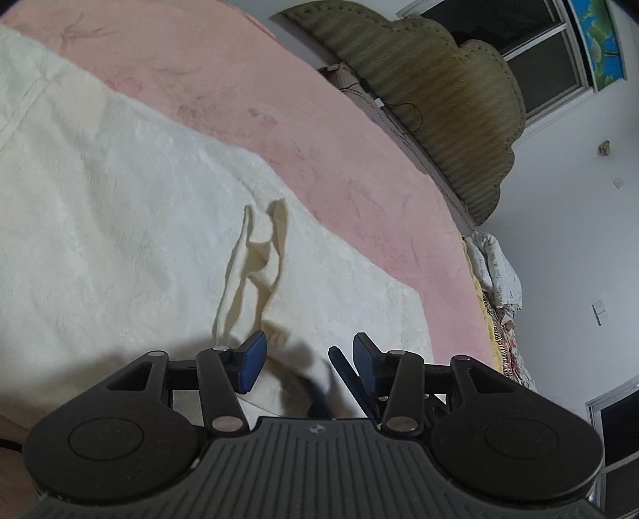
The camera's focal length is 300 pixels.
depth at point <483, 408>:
6.1 centimetres
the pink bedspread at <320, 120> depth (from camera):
48.4 centimetres
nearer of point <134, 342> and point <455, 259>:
point <134, 342>
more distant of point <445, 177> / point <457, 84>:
point <445, 177>
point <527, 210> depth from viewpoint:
181.7 centimetres
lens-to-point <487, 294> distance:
105.0 centimetres
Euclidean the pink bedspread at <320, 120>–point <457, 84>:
128.4 centimetres
